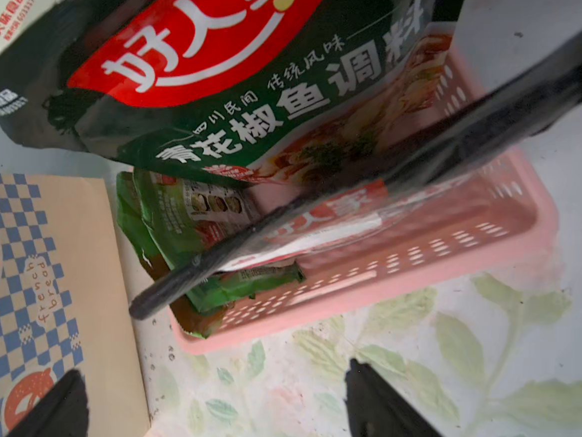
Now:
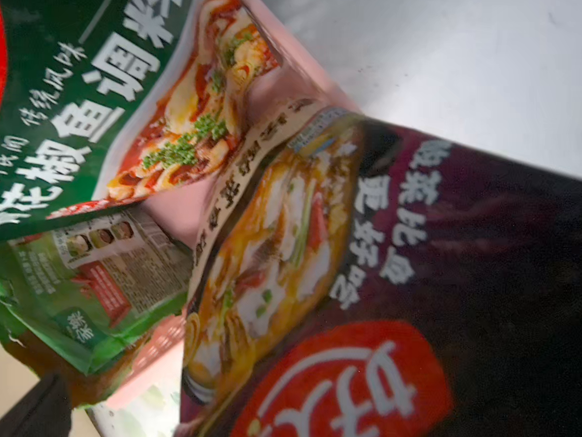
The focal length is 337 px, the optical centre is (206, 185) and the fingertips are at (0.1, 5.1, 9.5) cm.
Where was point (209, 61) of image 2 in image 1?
[400, 86]
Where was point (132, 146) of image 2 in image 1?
[307, 134]
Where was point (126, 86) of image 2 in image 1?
[346, 83]
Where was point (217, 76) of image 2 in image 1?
[396, 100]
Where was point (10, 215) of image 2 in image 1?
[190, 154]
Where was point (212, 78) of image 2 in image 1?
[395, 100]
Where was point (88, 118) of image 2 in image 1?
[304, 98]
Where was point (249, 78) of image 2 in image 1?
[401, 112]
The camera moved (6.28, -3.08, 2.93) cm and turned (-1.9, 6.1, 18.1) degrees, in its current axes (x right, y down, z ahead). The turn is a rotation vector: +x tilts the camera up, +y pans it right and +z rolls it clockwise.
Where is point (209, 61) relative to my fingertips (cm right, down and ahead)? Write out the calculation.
Match in image 1: (400, 86)
Lens distortion: small
With the camera's turn undone = (400, 86) rotated by (1.9, -6.1, -18.1) degrees = (318, 31)
Shift in x = 318 − 209 = 109 px
Pixels from centre = 318 − 206 = 112 px
Depth = (focal length × move right − pixels from centre × move ahead) ÷ shift = (337 × 6.28 − 112 × 2.93) ÷ 109 = (2116.36 − 328.16) ÷ 109 = 1788.2 ÷ 109 = 16.4 cm
Right of the camera ≈ 0.1 cm
Down from the camera ≈ -5.6 cm
Offset = (right, down, depth) − fingertips = (0.1, -5.6, 16.4) − (0.1, 5.1, 9.5) = (0.0, -10.7, 6.9) cm
If I closed now, would that point be between the fingertips? no
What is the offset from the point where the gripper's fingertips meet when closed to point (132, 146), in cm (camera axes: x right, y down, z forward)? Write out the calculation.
Match in image 1: (307, 134)
Lens distortion: small
With the camera's turn undone = (307, 134) rotated by (1.9, -6.1, -18.1) degrees = (248, 101)
Shift in x = 248 − 132 = 116 px
Pixels from centre = 248 − 206 = 42 px
Depth = (focal length × move right − pixels from centre × move ahead) ÷ shift = (337 × 6.28 − 42 × 2.93) ÷ 116 = (2116.36 − 123.06) ÷ 116 = 1993.3 ÷ 116 = 17.2 cm
Right of the camera = (x − centre x) × depth ÷ focal length = (132 − 206) × 17.2 ÷ 337 = -3.8 cm
Down from the camera = (y − centre y) × depth ÷ focal length = (146 − 185) × 17.2 ÷ 337 = -2.0 cm
Offset = (right, down, depth) − fingertips = (-3.8, -2.0, 17.2) − (0.1, 5.1, 9.5) = (-3.9, -7.1, 7.7) cm
If I closed now, would that point be between the fingertips? no
